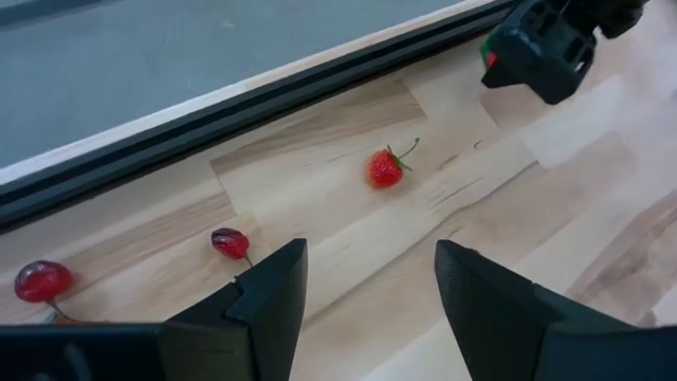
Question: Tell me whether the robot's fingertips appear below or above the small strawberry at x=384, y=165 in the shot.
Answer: below

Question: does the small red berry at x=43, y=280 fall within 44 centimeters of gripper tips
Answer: yep

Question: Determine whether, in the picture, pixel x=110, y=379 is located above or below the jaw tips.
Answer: below

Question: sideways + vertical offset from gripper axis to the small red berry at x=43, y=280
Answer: left 17.4 centimeters, then down 5.3 centimeters

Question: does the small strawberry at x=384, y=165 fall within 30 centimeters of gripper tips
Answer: yep

